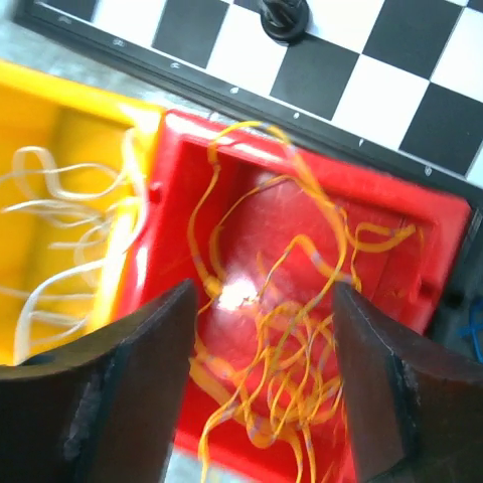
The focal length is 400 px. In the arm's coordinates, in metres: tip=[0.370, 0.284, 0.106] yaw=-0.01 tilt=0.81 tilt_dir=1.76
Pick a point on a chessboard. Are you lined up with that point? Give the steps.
Chessboard: pixel (462, 98)
Where the gripper would land if lowered vertically: (298, 260)
Error right in the image ~ 0.081 m
Error up in the image ~ 0.082 m
Image right, in the arm's axes = (cos(yaw), sin(yaw)) = (cos(-0.01), sin(-0.01)) = (1.000, -0.010)
Image up, in the arm's axes = (-sin(yaw), cos(yaw)) = (0.010, 1.000)
Move = error right * image right + error up * image up = 0.081 * (1.000, -0.010) + 0.082 * (0.010, 1.000) = (0.082, 0.081) m
New position = tip + move = (0.370, 0.284) + (0.082, 0.081) = (0.452, 0.365) m
Distance to move = sqrt(0.082**2 + 0.081**2) = 0.115 m
Lined up (within 0.02 m)? 0.115 >= 0.02, so no
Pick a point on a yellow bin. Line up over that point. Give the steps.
Yellow bin: pixel (7, 108)
Where the gripper would land if lowered vertically: (298, 260)
Error right in the image ~ -0.148 m
Error up in the image ~ 0.083 m
Image right, in the arm's axes = (cos(yaw), sin(yaw)) = (cos(-0.01), sin(-0.01)) = (1.000, -0.010)
Image up, in the arm's axes = (-sin(yaw), cos(yaw)) = (0.010, 1.000)
Move = error right * image right + error up * image up = -0.148 * (1.000, -0.010) + 0.083 * (0.010, 1.000) = (-0.147, 0.084) m
New position = tip + move = (0.370, 0.284) + (-0.147, 0.084) = (0.223, 0.368) m
Distance to move = sqrt((-0.147)**2 + 0.084**2) = 0.169 m
Lined up before moving (within 0.02 m)? 0.169 >= 0.02, so no
